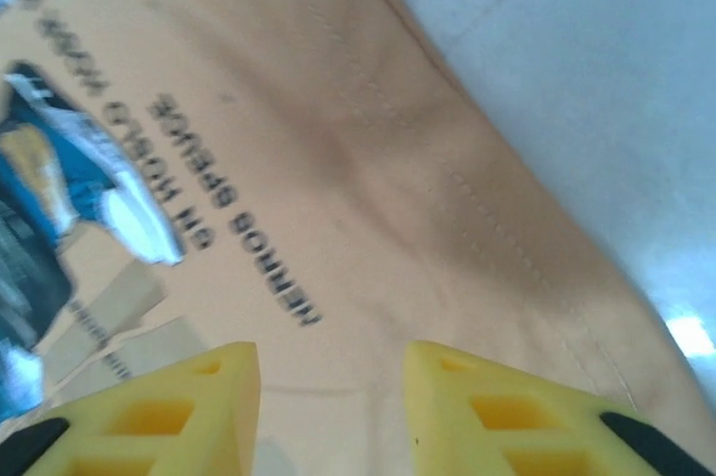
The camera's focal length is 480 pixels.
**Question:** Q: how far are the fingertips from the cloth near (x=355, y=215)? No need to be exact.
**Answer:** Roughly 4 cm.

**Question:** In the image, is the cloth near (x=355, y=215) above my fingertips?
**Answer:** Yes.

